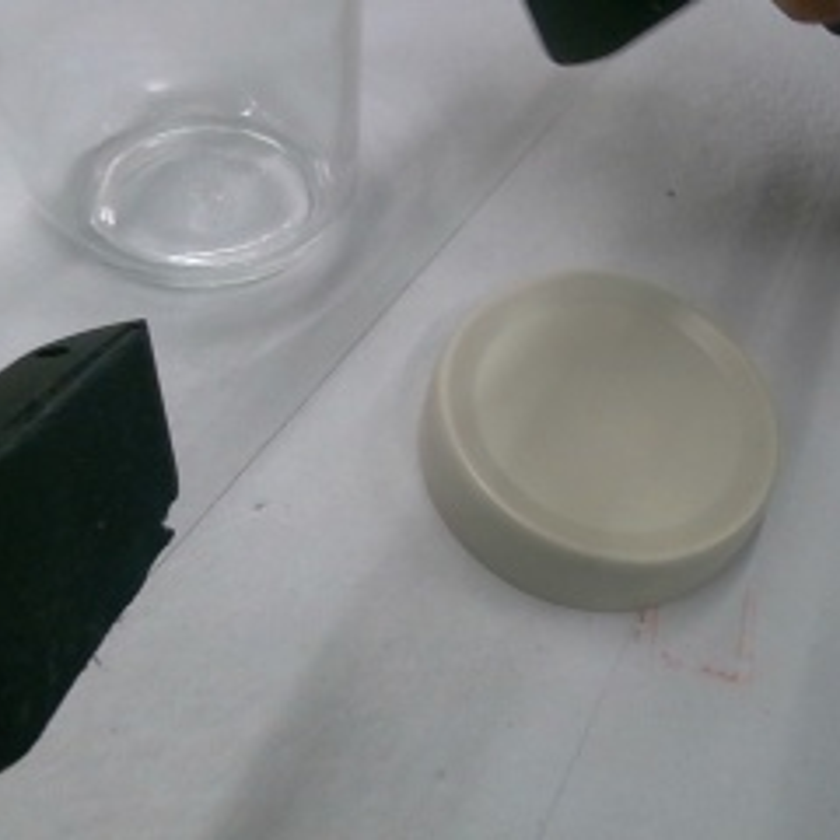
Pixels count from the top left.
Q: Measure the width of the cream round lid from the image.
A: roughly 8.0 centimeters
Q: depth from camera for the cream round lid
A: roughly 17.0 centimeters
